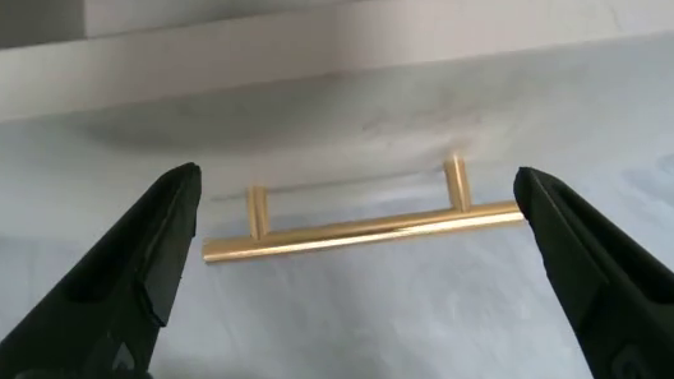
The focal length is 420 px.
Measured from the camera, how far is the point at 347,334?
250 mm

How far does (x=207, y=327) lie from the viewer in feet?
0.813

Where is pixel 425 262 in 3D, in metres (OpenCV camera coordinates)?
(0.054, 0.044, 0.255)

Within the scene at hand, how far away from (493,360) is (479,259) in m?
0.060

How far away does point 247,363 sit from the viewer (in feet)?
0.809

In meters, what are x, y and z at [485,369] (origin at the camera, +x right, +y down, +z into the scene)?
(0.088, 0.107, 0.248)

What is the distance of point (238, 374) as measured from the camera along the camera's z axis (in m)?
0.246

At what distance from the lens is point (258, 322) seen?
0.249 metres

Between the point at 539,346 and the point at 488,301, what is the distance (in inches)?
1.60

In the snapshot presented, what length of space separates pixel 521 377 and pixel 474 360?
0.030 meters

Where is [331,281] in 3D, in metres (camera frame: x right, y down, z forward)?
(-0.004, 0.056, 0.253)

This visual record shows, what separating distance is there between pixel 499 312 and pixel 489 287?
15 millimetres

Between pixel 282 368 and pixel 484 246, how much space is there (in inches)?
5.62

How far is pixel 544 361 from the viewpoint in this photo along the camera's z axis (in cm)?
25.1

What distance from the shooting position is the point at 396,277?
10.04 inches

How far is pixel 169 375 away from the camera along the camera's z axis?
0.808ft

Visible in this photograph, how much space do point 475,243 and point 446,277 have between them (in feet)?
0.092

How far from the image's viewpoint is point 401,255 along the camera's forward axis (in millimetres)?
255
